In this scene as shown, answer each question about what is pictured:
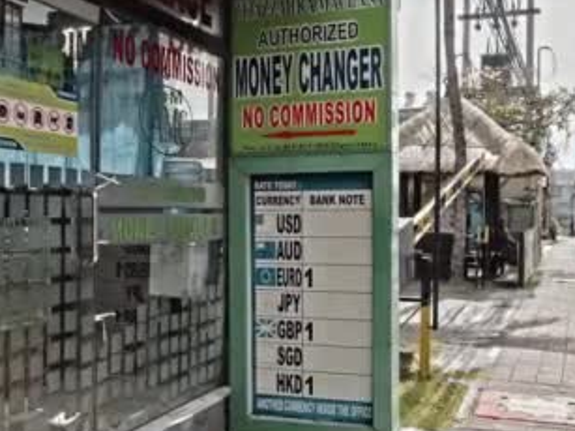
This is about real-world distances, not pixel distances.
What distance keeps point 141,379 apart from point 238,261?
1.14m

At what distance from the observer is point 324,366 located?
5.48 meters

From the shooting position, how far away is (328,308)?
548cm

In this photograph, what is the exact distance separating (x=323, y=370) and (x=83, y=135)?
89.1 inches

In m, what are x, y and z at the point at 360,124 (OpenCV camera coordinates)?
(0.46, -0.57, 5.29)

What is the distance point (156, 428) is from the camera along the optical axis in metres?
4.79

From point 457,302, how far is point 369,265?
28.6ft

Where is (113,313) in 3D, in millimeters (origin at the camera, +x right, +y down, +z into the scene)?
(-985, 556, 4643)

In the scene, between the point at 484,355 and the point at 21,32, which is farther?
the point at 484,355

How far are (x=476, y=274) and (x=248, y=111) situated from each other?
1212cm

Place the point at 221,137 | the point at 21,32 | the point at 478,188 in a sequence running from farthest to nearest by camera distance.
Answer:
the point at 478,188 → the point at 221,137 → the point at 21,32

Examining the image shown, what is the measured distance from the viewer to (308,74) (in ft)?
17.7

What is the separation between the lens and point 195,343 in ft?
18.0

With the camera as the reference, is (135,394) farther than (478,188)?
No

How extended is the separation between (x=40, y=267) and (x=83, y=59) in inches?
45.5

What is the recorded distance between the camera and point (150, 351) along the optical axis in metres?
4.99

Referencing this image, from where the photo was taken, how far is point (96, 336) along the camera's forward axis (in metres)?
4.45

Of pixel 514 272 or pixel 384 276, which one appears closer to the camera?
pixel 384 276

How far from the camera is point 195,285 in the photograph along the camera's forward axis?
5.49 meters

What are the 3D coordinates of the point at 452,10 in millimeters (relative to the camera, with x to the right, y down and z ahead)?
(2704, -3375, 13994)

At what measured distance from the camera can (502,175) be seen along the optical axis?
16558 mm

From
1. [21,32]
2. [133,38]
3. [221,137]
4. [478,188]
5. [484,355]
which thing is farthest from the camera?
[478,188]

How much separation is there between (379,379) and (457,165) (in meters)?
9.93
